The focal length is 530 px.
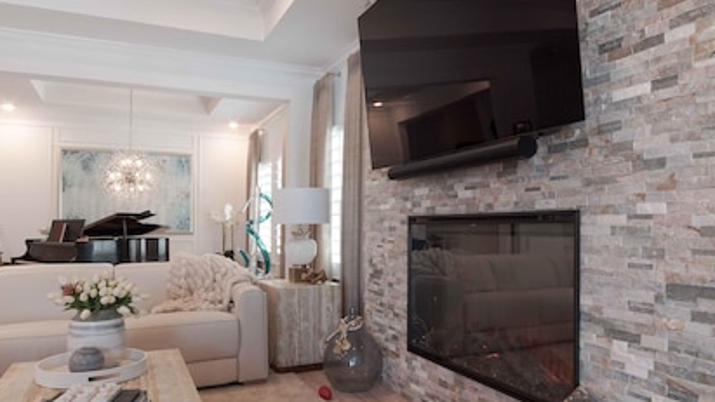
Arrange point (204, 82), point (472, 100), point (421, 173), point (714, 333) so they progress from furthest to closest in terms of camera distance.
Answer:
point (204, 82) → point (421, 173) → point (472, 100) → point (714, 333)

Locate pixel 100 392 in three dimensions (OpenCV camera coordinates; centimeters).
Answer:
(-84, 63, 174)

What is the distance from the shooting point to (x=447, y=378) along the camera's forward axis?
2.80 metres

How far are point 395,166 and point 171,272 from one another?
6.39ft

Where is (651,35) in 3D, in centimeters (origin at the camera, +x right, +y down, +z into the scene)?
(95, -53, 174)

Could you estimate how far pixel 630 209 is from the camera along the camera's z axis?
178cm

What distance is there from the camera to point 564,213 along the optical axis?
204 cm

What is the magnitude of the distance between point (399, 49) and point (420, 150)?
551 mm

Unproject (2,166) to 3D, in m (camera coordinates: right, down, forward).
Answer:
(-4.71, -0.45, 7.23)

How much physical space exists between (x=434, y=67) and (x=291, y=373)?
93.6 inches

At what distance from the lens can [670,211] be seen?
164 centimetres

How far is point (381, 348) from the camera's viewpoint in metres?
3.52

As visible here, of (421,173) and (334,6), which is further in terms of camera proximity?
(334,6)

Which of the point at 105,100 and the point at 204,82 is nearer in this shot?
the point at 204,82

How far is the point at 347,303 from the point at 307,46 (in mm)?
2156

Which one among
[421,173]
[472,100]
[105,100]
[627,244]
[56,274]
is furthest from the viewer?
[105,100]

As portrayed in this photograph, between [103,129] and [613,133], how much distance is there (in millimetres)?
7377

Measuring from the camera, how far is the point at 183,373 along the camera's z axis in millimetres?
2272

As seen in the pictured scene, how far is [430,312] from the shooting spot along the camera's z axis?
3009mm

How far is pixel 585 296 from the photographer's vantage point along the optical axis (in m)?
1.94

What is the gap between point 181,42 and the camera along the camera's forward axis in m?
4.50

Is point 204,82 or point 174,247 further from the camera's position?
point 174,247

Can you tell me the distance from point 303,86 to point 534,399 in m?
3.81
